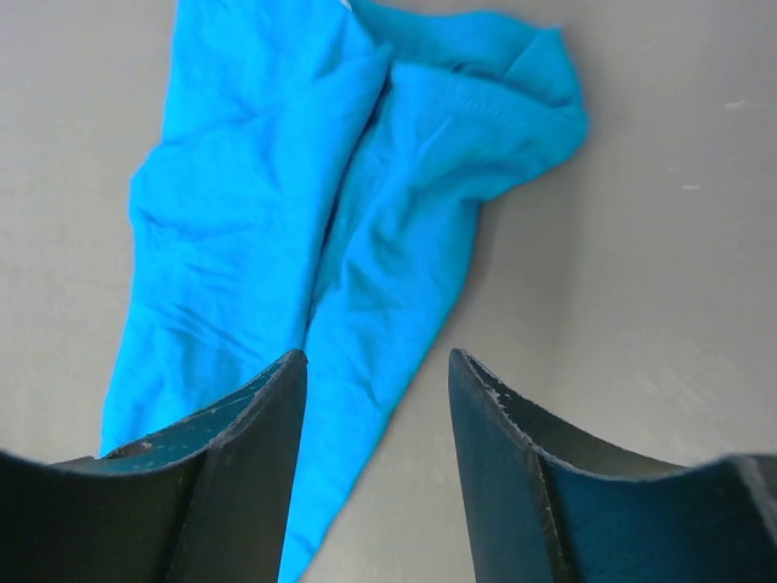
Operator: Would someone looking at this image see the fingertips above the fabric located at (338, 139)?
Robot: no
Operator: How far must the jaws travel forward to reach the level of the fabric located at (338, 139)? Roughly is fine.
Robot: 9 cm
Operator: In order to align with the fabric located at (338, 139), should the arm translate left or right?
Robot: left
